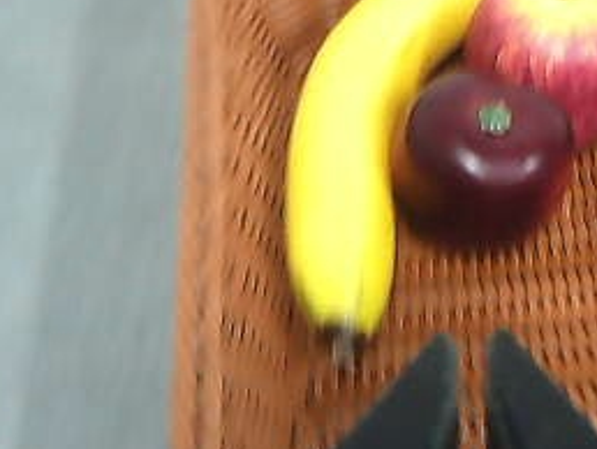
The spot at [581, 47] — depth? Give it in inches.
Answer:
14.3 inches or so.
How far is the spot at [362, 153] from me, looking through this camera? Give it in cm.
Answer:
About 36.2 centimetres from the camera.
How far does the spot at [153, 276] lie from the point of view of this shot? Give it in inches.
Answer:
Roughly 15.7 inches from the viewpoint.
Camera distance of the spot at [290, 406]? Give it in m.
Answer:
Roughly 0.341 metres from the viewpoint.
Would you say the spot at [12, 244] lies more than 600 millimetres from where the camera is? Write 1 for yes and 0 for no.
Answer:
0
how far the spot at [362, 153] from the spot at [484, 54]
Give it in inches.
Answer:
That's roughly 2.5 inches.
